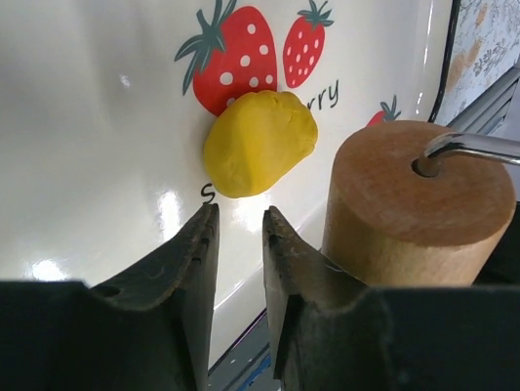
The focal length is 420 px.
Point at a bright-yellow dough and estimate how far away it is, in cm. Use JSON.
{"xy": [263, 132], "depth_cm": 18.2}
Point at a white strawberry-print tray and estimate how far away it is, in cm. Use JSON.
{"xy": [48, 48], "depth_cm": 12.0}
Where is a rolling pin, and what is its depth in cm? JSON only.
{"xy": [421, 205], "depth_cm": 8.7}
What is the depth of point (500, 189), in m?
0.089
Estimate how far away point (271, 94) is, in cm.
18.8
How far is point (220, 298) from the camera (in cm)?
23.9
